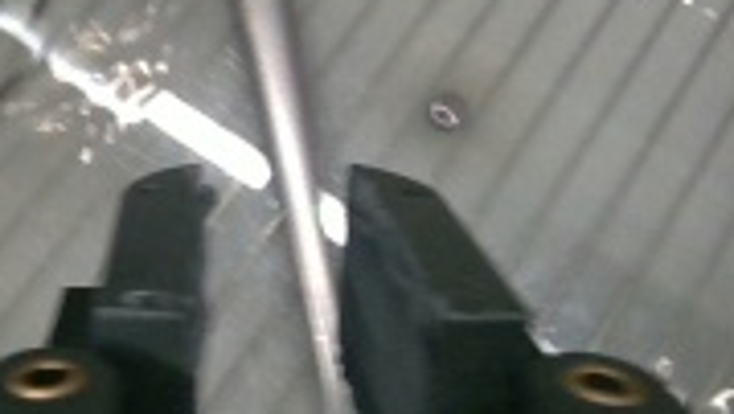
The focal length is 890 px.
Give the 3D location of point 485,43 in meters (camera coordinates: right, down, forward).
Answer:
(0.023, -0.034, 0.190)

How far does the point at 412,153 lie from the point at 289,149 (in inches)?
0.96

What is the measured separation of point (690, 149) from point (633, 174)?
0.013 m

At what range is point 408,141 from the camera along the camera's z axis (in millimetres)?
182

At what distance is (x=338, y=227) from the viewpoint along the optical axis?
0.570 feet

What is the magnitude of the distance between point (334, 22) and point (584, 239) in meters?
0.065

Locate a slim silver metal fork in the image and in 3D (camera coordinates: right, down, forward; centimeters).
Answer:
(284,92), at (-1.7, -2.3, 17.9)

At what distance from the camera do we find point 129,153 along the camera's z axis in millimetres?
173

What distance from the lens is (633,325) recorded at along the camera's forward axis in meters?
0.177

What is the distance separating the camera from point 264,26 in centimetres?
18.2

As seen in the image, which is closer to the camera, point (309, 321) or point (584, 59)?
point (309, 321)

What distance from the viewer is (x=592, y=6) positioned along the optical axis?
0.195 meters

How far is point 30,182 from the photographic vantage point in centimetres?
16.9

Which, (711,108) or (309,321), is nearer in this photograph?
(309,321)

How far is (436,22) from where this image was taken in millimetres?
190

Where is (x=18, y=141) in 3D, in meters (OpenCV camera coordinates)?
(-0.070, -0.013, 0.170)

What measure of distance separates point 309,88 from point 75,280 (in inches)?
2.38
